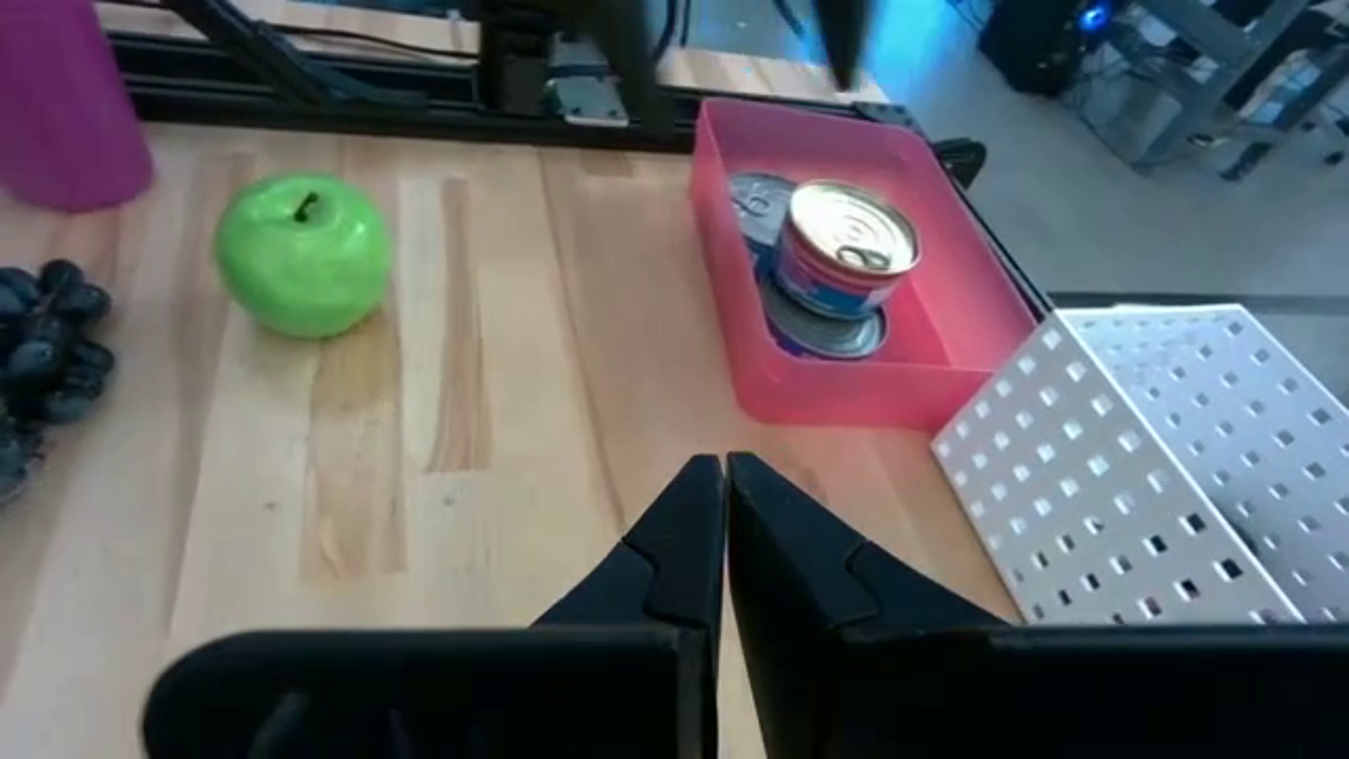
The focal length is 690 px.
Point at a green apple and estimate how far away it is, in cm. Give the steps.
Location: (302, 235)
Edges: (302, 176), (302, 336)
Apparent size = 336 - 176 = 160 px
Physical size ~ 7.9 cm
Depth = focal length * physical size / apparent size = 690 * 7.9 / 160 = 34.1 cm
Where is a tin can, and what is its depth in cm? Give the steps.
Location: (850, 239)
Edges: (780, 233), (910, 271)
Apparent size = sqrt((910 - 780)**2 + (271 - 233)**2) = 135 px
Physical size ~ 7.9 cm
Depth = focal length * physical size / apparent size = 690 * 7.9 / 135 = 40.4 cm
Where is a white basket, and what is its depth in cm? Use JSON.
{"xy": [1145, 450], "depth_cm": 29.3}
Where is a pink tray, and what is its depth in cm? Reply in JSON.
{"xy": [958, 315], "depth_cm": 48.0}
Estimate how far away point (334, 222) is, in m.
0.331
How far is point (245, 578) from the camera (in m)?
0.283
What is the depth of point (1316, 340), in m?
2.332
